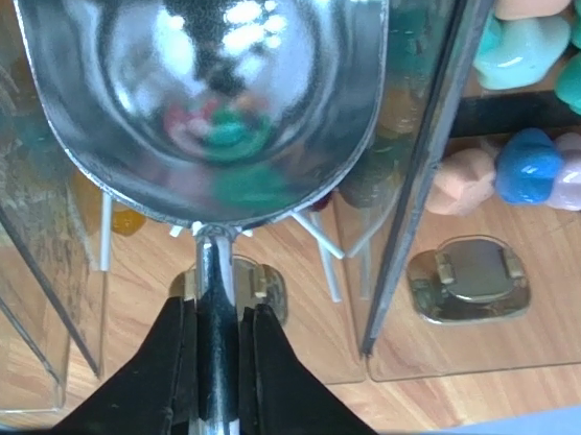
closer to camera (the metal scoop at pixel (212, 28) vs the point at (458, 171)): the metal scoop at pixel (212, 28)
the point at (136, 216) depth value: 23.4 centimetres
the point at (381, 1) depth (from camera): 11.1 centimetres
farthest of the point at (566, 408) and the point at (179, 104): the point at (566, 408)
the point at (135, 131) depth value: 11.5 centimetres
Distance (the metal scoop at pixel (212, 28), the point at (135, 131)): 2.2 centimetres
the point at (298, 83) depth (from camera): 11.5 centimetres
